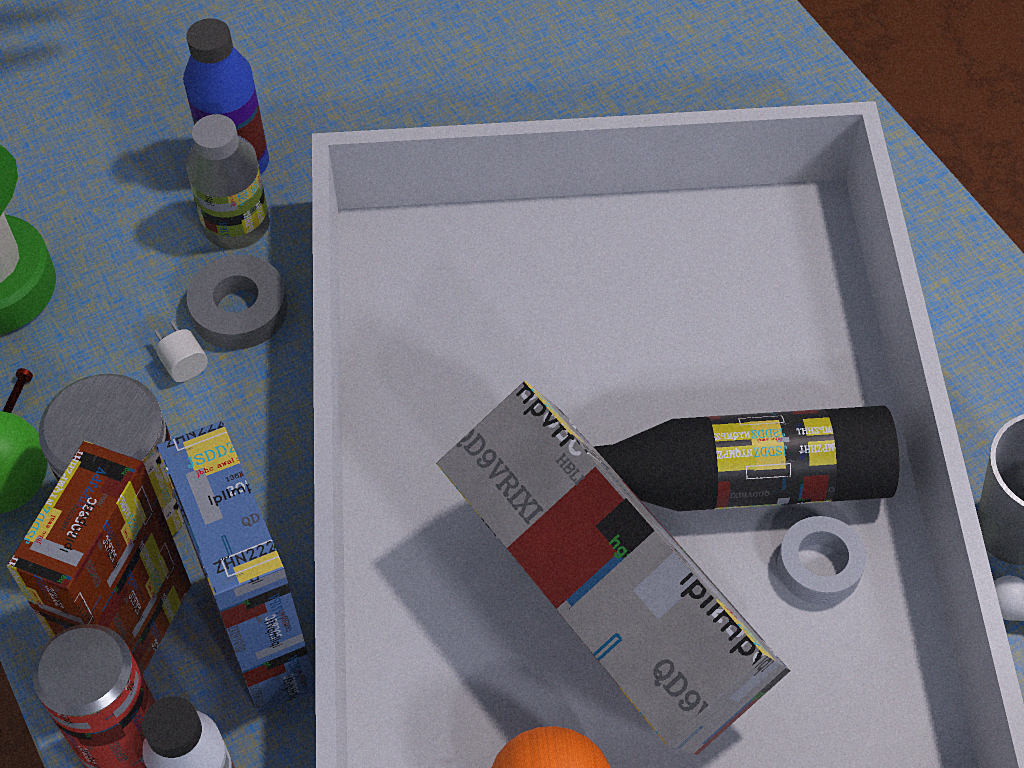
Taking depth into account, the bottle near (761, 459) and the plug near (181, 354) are 15.6 in apart.
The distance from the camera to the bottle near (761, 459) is 41.2 in.
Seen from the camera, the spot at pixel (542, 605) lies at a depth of 41.5 in.
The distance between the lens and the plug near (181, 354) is 44.5 in.
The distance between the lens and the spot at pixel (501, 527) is 38.4 in.
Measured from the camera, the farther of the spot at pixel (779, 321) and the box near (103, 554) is the spot at pixel (779, 321).
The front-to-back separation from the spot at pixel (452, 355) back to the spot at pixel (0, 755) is 32.1 in.
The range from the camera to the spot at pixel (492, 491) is 38.8 in.
